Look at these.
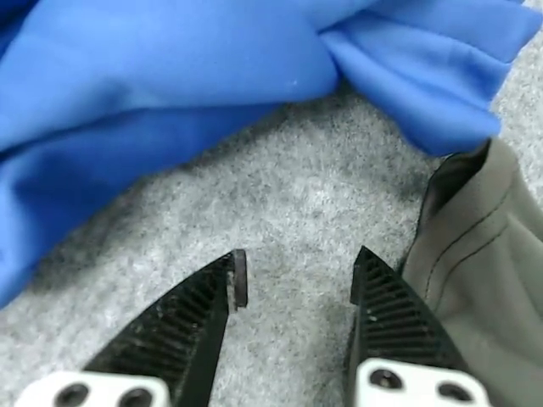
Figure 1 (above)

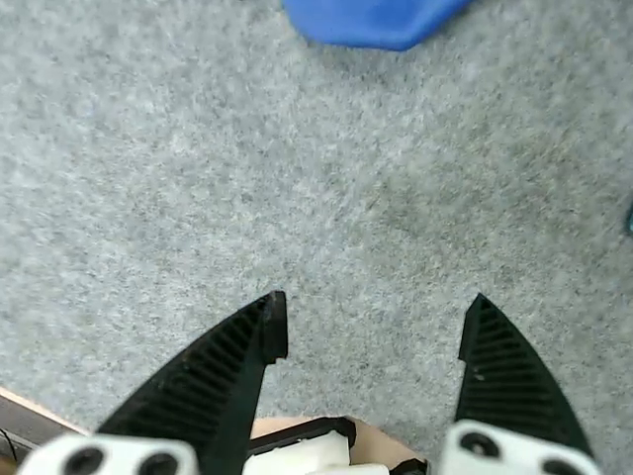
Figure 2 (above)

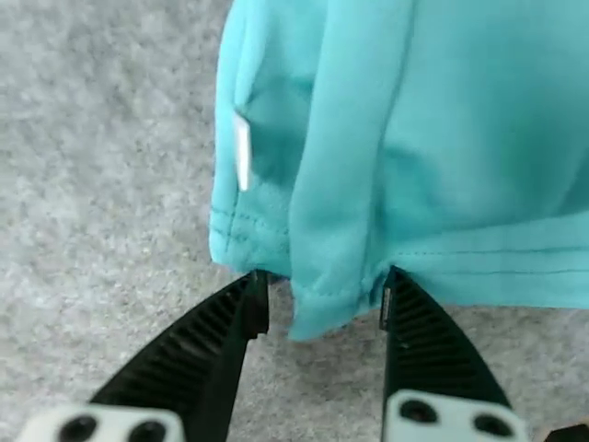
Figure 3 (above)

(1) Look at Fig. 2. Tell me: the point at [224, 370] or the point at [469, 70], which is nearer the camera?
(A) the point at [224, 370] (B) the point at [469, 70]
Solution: A
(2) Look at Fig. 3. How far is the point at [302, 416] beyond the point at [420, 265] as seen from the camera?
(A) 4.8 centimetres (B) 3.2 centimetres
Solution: B
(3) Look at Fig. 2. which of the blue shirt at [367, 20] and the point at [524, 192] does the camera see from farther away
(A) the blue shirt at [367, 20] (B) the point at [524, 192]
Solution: B
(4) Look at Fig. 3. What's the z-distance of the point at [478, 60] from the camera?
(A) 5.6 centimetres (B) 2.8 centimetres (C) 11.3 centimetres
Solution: C
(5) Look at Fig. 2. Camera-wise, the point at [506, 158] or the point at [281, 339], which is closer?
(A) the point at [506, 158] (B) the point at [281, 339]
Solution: B
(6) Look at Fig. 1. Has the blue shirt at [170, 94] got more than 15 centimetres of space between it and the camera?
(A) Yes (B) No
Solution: B
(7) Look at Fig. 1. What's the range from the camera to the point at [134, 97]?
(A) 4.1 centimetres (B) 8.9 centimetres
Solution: B
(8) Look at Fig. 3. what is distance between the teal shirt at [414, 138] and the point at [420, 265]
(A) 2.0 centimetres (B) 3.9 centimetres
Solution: B
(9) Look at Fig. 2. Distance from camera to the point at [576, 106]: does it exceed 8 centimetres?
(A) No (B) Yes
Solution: B
